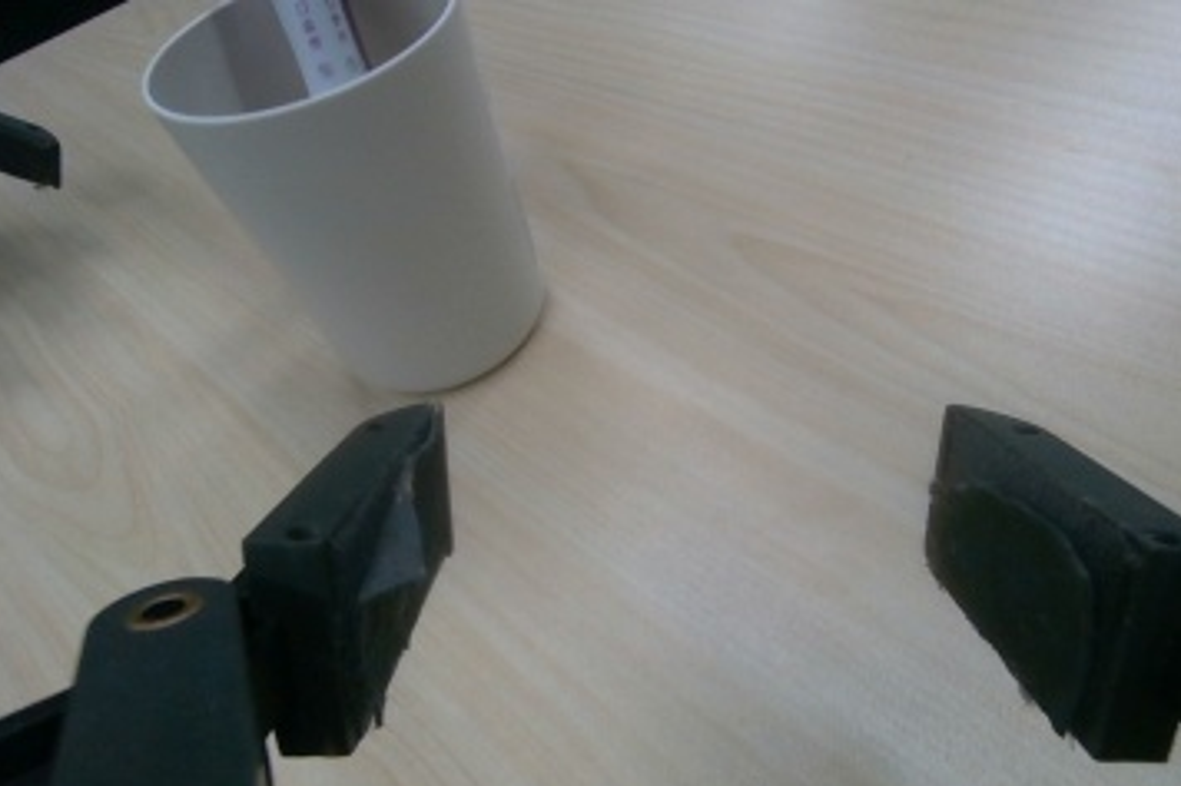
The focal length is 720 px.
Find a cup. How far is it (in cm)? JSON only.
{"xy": [353, 174], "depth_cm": 15.8}
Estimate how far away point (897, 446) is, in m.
0.185
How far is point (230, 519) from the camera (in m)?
0.209
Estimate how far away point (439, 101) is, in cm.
16.1
